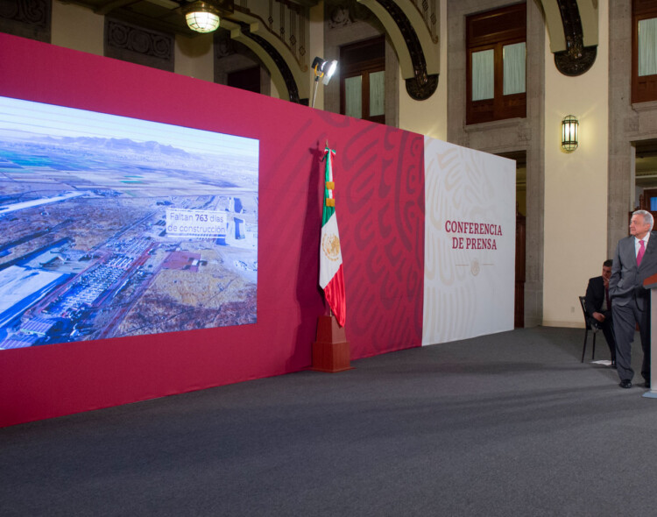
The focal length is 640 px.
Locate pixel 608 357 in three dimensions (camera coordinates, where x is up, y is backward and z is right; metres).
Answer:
(-1.12, -7.17, 3.15)

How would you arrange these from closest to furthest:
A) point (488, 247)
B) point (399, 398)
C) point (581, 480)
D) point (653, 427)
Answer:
point (581, 480)
point (653, 427)
point (399, 398)
point (488, 247)

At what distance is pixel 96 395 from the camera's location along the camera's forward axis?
4.70 m

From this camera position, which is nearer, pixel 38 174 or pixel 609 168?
pixel 38 174

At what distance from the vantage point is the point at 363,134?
7.17 meters

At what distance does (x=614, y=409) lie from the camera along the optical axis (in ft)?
15.5

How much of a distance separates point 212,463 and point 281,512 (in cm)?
80

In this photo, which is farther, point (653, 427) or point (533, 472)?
point (653, 427)

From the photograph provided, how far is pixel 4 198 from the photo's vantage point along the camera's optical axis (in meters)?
4.17

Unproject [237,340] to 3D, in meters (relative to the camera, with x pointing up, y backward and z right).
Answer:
(-0.73, -5.71, -0.81)

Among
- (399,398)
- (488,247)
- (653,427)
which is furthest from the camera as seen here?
(488,247)

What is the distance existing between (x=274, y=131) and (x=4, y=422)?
3.36 meters

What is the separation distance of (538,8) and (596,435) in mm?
8521

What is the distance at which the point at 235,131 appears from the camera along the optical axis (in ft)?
18.6

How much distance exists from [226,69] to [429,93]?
5.35 meters

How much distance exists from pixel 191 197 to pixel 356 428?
92.5 inches

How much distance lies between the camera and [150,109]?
5008 millimetres

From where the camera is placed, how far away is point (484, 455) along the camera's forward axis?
11.8ft

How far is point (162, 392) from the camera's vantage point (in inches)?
202

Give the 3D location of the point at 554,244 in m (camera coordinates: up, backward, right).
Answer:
(0.22, -10.52, 3.74)

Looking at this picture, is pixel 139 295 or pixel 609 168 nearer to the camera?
pixel 139 295

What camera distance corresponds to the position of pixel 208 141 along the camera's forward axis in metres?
5.43

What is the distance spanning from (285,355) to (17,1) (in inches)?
380
